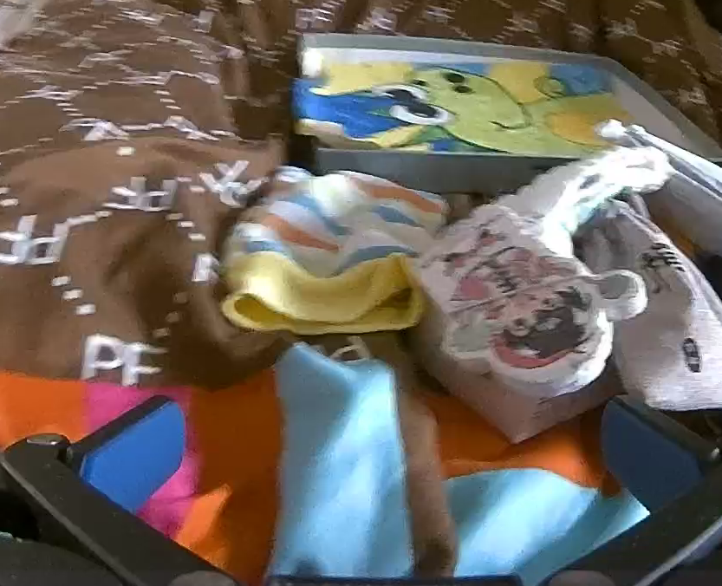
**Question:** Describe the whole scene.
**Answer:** Several items lie on a brown fabric with white lettering and brightly coloured patches. There is a striped fabric item with a yellow cuff, a pale box-like item with a printed picture and something white on it, a light pouch, and a grey-edged tray or frame with a green cartoon creature. Two dark gripper jaws with blue pads reach in from the bottom corners.

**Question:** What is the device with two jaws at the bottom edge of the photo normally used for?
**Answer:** Gripping and picking up objects

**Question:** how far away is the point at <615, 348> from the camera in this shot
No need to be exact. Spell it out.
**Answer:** Twenty-five centimetres.

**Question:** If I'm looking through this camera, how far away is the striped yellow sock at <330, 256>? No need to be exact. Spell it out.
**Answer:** Thirty-two centimetres.

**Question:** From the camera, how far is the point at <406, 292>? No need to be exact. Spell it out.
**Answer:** Thirty centimetres.

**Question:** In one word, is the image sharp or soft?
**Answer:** Soft

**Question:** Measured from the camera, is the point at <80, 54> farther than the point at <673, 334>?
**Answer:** Yes.

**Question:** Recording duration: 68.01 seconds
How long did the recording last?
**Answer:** The recording lasted 68.01 seconds.

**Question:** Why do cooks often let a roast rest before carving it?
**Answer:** Resting helps the meat keep more of its juices when it is cut.

